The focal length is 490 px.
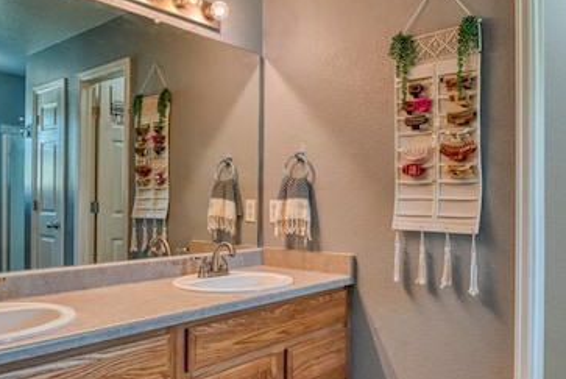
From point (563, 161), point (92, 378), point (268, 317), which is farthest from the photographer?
point (563, 161)

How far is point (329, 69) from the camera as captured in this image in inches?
88.5

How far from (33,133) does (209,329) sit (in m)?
0.94

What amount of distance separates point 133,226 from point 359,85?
1.13 m

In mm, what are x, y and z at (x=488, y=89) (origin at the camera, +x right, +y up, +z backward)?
(754, 363, -1776)

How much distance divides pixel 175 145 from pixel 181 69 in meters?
0.34

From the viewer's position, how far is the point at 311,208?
229 cm

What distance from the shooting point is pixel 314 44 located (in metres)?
2.31

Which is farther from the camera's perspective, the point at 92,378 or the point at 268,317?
the point at 268,317

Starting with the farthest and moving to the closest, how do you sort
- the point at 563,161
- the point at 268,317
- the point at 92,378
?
the point at 563,161, the point at 268,317, the point at 92,378

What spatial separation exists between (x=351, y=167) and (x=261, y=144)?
0.55 m

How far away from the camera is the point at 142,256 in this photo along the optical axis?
81.9 inches

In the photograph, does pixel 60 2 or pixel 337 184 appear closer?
pixel 60 2

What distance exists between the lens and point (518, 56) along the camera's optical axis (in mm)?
1677

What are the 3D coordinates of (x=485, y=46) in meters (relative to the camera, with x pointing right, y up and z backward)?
(0.74, 0.52, -1.78)

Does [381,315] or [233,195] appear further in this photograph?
[233,195]

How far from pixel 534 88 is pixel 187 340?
1.42 m

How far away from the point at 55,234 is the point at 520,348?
5.54ft

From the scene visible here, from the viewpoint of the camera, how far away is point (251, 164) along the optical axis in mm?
2488

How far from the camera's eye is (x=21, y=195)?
1.76 metres

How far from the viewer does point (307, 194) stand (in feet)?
7.46

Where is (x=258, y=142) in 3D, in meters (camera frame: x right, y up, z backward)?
(-0.12, 0.23, -2.50)

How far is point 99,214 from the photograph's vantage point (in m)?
1.98
